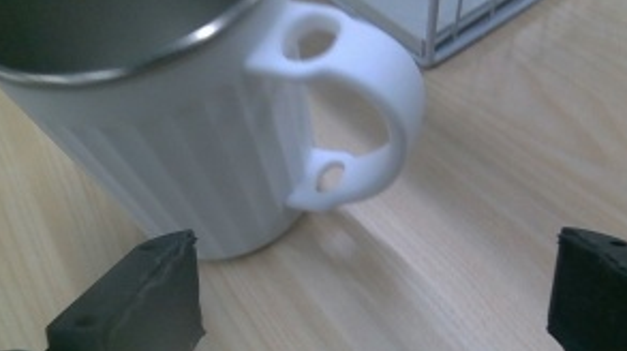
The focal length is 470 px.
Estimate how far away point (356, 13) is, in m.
0.252
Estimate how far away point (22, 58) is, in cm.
12.2
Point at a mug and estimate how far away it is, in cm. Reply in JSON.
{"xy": [159, 108], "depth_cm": 11.0}
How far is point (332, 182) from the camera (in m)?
0.192
